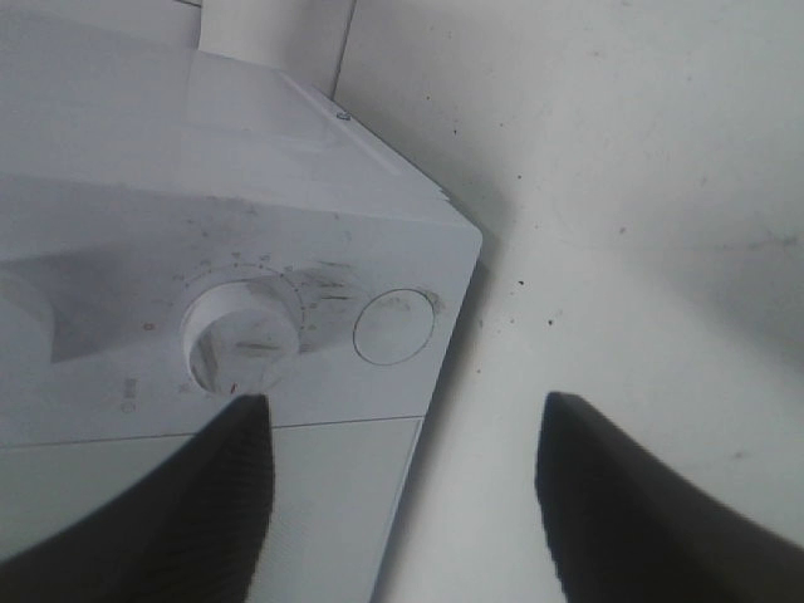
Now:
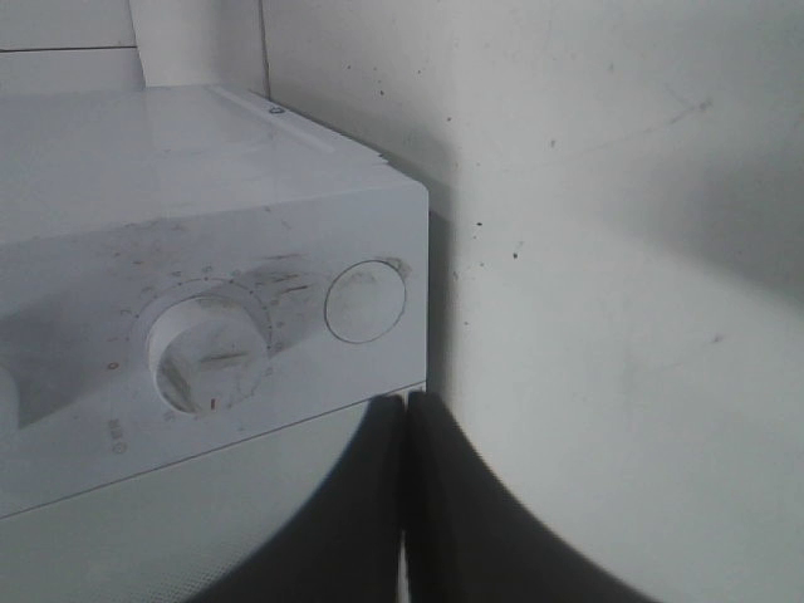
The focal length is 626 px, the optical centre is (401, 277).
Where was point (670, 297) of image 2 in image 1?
[703, 407]
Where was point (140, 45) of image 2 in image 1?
[205, 7]
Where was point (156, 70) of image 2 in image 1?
[216, 38]
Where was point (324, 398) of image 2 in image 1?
[329, 408]
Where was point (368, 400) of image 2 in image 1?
[369, 420]
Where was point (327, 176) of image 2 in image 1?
[392, 199]
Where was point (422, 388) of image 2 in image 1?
[420, 422]
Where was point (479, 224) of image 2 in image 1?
[520, 282]
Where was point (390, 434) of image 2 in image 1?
on the gripper
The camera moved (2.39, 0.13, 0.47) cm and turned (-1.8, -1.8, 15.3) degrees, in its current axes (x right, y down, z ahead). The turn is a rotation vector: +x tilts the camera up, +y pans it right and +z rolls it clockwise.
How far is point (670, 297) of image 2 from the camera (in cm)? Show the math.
In image 1: (703, 407)
Lens distortion: small
With the camera's turn undone = (703, 407) rotated by (1.8, 1.8, -15.3) degrees = (748, 301)
Parallax in x = 748 − 670 = 78 px
Pixels from centre = 748 − 401 = 347 px
Depth = (focal length × move right − pixels from centre × move ahead) / parallax = (626 × 2.39 − 347 × 0.47) / 78 = (1496.14 − 163.09) / 78 = 1333.05 / 78 = 17.1 cm
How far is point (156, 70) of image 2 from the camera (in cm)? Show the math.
In image 1: (216, 38)
Lens distortion: small
With the camera's turn undone = (216, 38) rotated by (1.8, 1.8, -15.3) degrees = (176, 73)
Parallax in x = 176 − 156 = 20 px
Pixels from centre = 176 − 401 = -225 px
Depth = (focal length × move right − pixels from centre × move ahead) / parallax = (626 × 2.39 − (-225) × 0.47) / 20 = (1496.14 − (-105.75)) / 20 = 1601.89 / 20 = 80.1 cm
